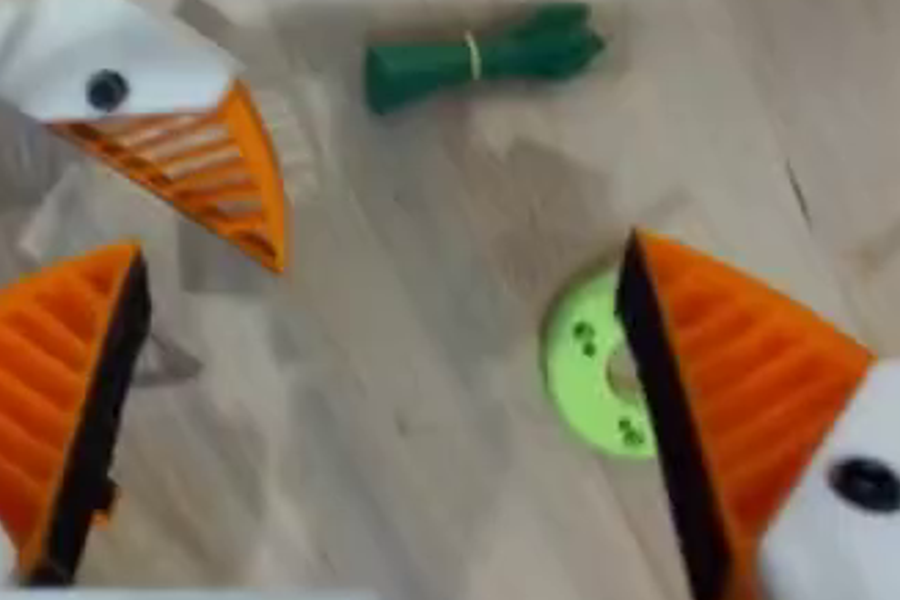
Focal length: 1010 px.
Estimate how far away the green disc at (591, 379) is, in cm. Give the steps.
Physical size ≈ 7.9 cm
Opposite edges: (572, 284), (607, 454)
Size in pixels = √((607 − 572)² + (454 − 284)²) = 174 px
Depth = focal length × physical size ÷ size in pixels = 1010 × 7.9 ÷ 174 = 45.9 cm
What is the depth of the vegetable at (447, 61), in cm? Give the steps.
Physical size ≈ 9.9 cm
Opposite edges: (363, 77), (596, 35)
Size in pixels = √((596 − 363)² + (77 − 35)²) = 237 px
Depth = focal length × physical size ÷ size in pixels = 1010 × 9.9 ÷ 237 = 42.2 cm
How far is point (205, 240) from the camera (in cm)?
45.6
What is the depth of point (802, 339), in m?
0.154
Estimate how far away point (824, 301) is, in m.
0.474
